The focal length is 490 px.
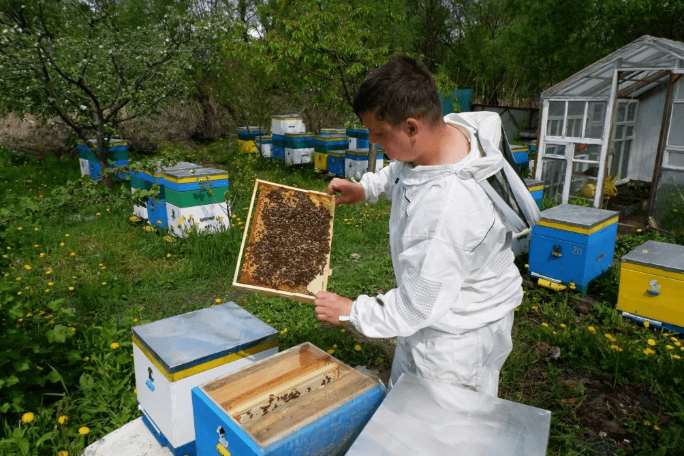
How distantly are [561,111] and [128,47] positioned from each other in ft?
23.5

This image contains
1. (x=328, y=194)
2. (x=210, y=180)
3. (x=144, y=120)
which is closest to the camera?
(x=328, y=194)

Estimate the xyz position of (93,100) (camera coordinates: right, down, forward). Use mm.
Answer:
(-4031, -2073, 8011)

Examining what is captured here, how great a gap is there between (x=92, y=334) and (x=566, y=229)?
3994mm

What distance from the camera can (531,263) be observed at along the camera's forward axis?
15.9 ft

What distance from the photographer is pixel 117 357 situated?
124 inches

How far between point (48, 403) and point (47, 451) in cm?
52

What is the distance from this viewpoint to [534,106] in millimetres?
18477

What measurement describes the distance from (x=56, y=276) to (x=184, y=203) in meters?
1.49

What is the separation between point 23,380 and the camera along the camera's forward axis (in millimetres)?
2673

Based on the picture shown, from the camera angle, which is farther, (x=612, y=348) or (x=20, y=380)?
(x=612, y=348)

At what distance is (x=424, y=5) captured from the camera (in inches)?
913

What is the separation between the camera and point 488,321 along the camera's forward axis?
1.82 metres

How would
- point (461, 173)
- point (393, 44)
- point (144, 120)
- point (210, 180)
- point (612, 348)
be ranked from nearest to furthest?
point (461, 173), point (612, 348), point (210, 180), point (144, 120), point (393, 44)

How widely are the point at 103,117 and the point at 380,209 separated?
16.2 feet

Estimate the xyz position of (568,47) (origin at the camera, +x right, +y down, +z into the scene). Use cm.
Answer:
(634, -506, 1387)

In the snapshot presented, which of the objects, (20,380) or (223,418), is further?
(20,380)

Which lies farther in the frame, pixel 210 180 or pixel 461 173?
pixel 210 180

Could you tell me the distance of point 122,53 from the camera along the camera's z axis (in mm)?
8335

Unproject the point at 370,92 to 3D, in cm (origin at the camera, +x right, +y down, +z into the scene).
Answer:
(9, -45, 164)

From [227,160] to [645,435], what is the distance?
11735mm

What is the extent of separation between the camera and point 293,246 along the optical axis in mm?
2766

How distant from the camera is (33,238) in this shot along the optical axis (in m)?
5.89
